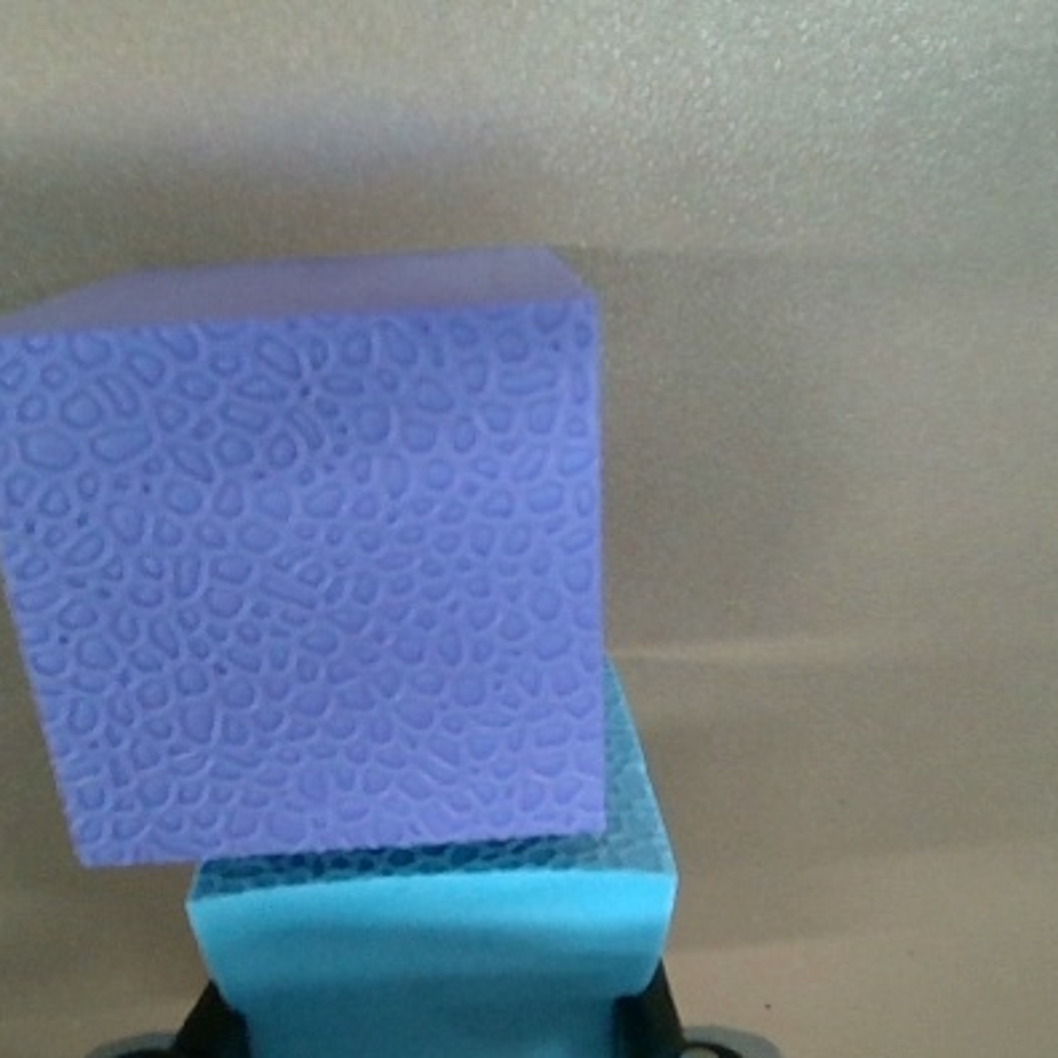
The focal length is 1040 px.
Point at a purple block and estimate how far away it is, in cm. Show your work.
Pixel: (289, 490)
Edges: (4, 576), (596, 537)
Size in pixels = sqrt((596 - 4)**2 + (576 - 537)**2) = 593 px
Actual size ~ 6.0 cm
Distance = focal length * actual size / size in pixels = 1040 * 6.0 / 593 = 10.5 cm
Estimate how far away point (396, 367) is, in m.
0.096
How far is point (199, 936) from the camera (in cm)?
12.4
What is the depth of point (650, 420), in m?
0.161
